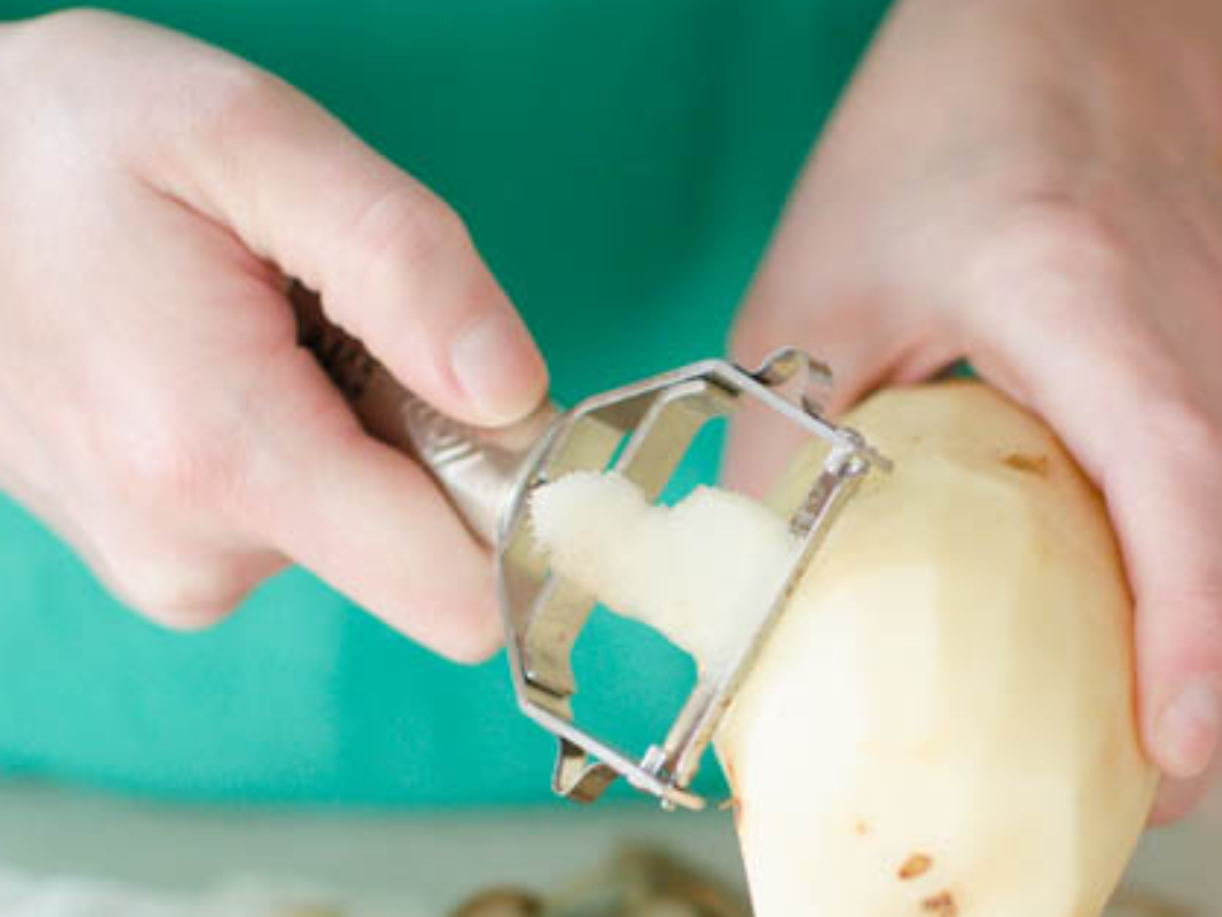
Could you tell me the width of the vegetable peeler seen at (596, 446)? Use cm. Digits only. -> 6.0
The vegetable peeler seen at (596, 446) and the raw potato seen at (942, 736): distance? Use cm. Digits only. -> 7.1
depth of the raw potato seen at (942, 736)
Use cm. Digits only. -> 45.7
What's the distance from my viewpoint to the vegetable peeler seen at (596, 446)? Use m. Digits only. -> 0.482
